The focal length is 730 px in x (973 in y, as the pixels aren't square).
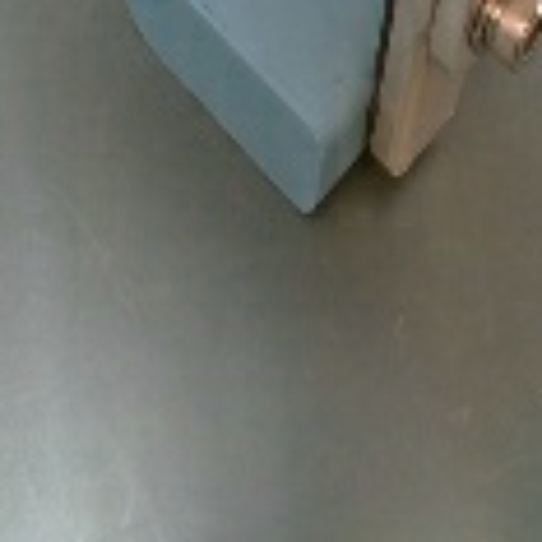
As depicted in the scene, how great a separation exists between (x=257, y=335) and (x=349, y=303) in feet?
0.056

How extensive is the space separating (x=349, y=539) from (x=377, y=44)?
6.1cm

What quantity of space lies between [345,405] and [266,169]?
0.035 metres

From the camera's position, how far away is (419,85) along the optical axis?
0.382 feet

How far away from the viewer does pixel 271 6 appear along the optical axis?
126 mm

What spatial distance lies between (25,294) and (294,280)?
47 mm

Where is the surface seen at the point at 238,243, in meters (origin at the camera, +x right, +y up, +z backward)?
(-0.006, 0.004, -0.132)

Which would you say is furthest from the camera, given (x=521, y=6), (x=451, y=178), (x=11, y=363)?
(x=451, y=178)

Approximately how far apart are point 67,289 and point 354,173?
5.6cm

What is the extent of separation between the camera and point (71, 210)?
5.19 inches

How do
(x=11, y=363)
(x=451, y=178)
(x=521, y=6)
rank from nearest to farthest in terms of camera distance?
(x=521, y=6), (x=11, y=363), (x=451, y=178)

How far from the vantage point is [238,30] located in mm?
123

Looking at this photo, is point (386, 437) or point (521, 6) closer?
point (521, 6)

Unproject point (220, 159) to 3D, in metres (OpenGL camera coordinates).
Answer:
(-0.010, 0.016, -0.139)

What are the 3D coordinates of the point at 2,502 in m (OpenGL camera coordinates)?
(-0.041, -0.026, -0.113)

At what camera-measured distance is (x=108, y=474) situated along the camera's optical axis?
0.380 ft

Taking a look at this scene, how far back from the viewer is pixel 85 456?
4.59 inches

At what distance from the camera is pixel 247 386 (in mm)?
123

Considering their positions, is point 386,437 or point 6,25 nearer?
point 386,437

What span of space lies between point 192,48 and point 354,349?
0.164 ft

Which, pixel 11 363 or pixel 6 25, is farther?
pixel 6 25

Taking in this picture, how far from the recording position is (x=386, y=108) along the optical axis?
12.1cm

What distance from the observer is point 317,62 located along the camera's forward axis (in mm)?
122
